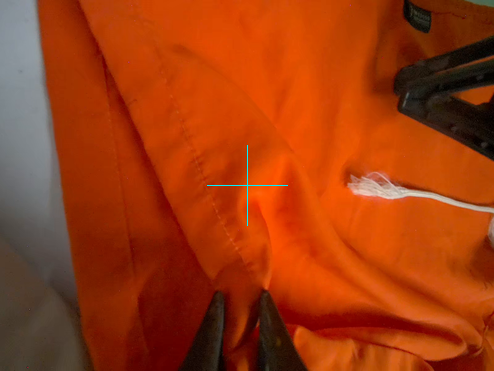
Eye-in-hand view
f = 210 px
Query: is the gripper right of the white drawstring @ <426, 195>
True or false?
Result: False
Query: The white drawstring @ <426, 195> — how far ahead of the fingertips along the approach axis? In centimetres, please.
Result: The approach depth from the fingertips to the white drawstring @ <426, 195> is about 8.0 cm.
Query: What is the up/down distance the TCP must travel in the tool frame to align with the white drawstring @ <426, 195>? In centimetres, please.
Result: According to the wrist camera, the white drawstring @ <426, 195> sits relative to the claw's center line at 0.3 cm up.
